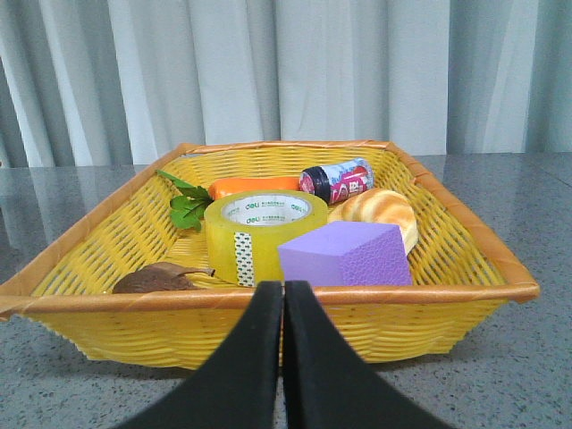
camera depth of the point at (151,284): 12 inches
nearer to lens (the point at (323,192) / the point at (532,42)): The point at (323,192)
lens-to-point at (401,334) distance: 10 inches
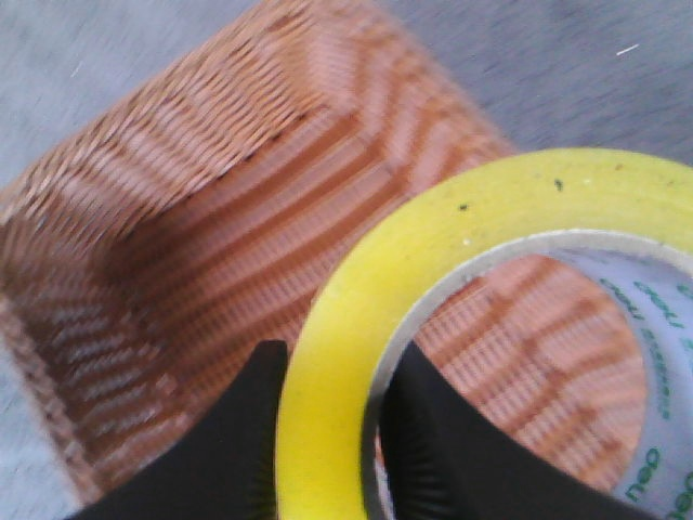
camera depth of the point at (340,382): 3 inches
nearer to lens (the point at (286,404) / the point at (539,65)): The point at (286,404)
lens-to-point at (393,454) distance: 4 inches
